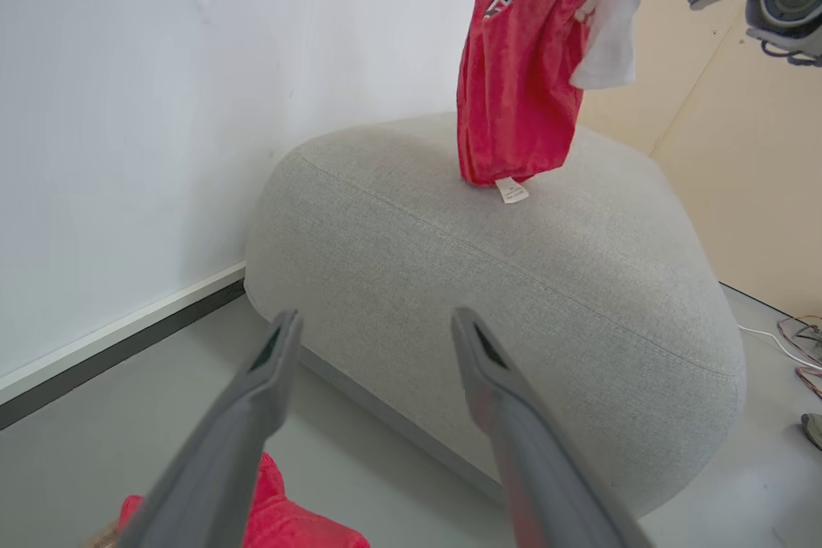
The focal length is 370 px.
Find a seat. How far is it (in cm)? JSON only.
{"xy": [489, 288], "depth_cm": 34.8}
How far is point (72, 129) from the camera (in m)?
0.337
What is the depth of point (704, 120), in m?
1.121
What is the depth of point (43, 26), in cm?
28.0
